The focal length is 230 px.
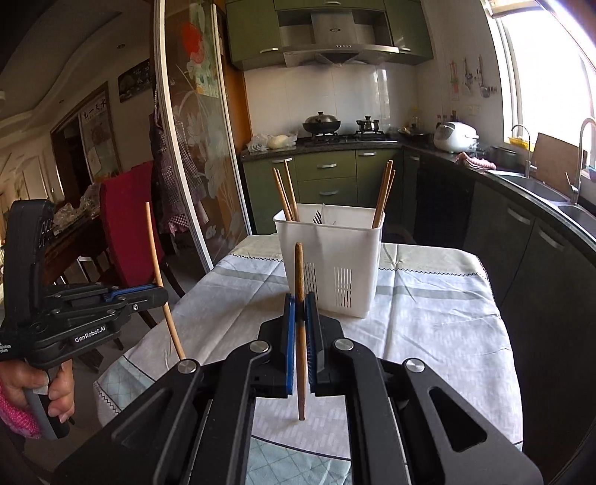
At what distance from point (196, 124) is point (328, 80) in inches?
57.97

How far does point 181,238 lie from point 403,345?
2204mm

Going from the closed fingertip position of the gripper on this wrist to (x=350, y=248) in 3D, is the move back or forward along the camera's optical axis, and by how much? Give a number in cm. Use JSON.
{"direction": "forward", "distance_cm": 14.7}

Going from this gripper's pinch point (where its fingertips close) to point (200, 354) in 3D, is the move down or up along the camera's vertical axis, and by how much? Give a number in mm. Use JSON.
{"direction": "down", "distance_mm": 132}

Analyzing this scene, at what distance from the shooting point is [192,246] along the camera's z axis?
2.123m

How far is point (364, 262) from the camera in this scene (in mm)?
279

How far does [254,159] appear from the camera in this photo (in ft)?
5.401

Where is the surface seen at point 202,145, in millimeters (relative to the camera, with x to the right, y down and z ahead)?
(-493, -529, 1052)

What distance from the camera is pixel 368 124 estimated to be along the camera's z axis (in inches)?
67.10

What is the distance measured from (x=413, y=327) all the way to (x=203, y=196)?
1074 millimetres

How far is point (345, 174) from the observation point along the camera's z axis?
169.8cm

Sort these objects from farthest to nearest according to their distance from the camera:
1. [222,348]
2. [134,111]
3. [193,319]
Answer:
[134,111], [193,319], [222,348]

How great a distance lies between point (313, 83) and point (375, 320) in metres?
2.195

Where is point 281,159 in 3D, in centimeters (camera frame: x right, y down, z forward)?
(-11.3, -65.3, 164.8)

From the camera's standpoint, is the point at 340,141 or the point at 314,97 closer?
the point at 340,141

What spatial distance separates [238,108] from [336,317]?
1.990m

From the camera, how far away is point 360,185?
5.708 feet

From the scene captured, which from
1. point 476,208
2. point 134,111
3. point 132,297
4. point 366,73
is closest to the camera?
point 132,297

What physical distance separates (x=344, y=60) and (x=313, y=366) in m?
2.198

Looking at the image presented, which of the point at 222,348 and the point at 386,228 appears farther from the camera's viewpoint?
the point at 386,228

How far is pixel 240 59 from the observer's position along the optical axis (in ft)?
4.440

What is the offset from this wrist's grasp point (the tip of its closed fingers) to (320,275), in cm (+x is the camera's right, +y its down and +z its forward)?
(3.4, 0.5, 19.5)

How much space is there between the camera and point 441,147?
1209 mm

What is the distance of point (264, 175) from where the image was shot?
171.5cm

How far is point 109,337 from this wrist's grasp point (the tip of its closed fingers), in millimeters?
135

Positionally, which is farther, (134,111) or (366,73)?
(134,111)

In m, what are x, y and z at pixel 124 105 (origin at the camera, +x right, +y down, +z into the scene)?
(-2.046, -1.686, 1.759)
